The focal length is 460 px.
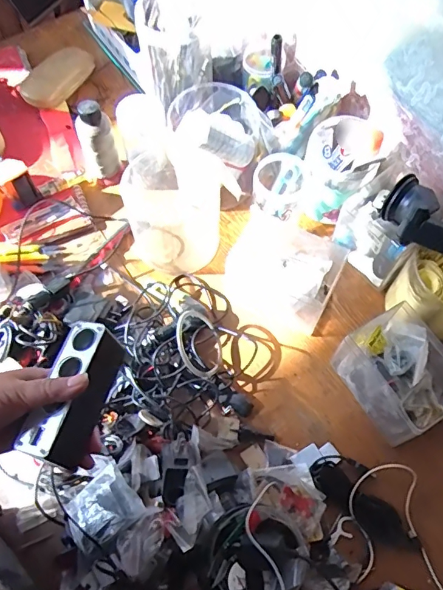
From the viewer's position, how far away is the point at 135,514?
1.529 ft

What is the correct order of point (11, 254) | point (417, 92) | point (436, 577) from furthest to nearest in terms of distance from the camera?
point (11, 254) → point (417, 92) → point (436, 577)

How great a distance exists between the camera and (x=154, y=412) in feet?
1.784

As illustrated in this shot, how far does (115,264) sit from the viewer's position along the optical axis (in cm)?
67.0

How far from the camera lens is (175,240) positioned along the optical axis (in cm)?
68.9

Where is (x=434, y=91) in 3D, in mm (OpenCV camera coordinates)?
(250, -238, 561)

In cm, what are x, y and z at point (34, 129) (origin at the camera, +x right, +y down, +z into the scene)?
(-32.6, -28.6, 83.5)

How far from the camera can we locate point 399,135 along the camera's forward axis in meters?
0.651

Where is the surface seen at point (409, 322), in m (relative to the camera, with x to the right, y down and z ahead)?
(0.233, 0.035, 0.569)

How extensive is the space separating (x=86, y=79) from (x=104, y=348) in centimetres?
64.5

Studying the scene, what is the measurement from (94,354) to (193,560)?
0.817 ft

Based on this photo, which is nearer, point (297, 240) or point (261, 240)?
point (261, 240)

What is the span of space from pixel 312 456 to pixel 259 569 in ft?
0.483

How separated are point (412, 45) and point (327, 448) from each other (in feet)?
1.592

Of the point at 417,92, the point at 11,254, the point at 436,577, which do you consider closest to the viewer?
the point at 436,577

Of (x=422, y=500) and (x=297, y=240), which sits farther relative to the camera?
(x=297, y=240)

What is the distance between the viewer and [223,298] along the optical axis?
25.96 inches

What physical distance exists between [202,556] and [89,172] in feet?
1.848

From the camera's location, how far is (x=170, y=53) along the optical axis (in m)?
0.678

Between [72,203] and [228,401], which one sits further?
[72,203]

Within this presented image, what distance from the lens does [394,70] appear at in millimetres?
590

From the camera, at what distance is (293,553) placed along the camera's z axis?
454mm

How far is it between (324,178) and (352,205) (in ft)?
0.210
